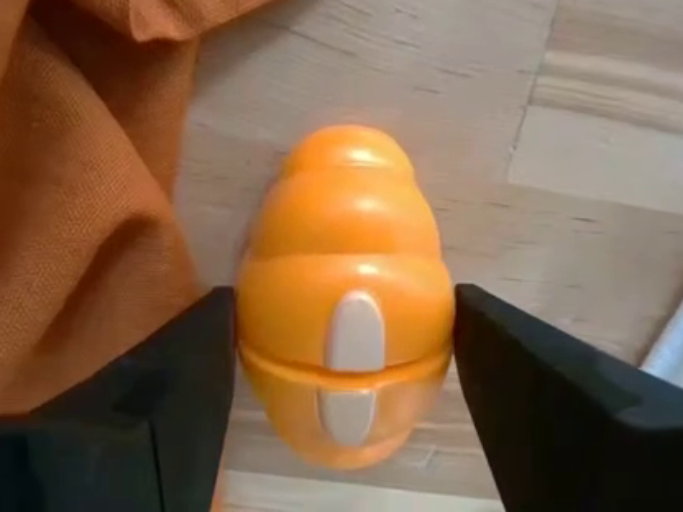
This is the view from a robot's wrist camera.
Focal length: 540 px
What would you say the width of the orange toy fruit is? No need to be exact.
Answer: 4 centimetres
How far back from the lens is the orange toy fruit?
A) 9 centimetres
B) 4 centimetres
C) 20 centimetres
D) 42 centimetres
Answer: A
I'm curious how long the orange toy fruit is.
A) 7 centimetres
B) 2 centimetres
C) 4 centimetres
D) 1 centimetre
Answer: A
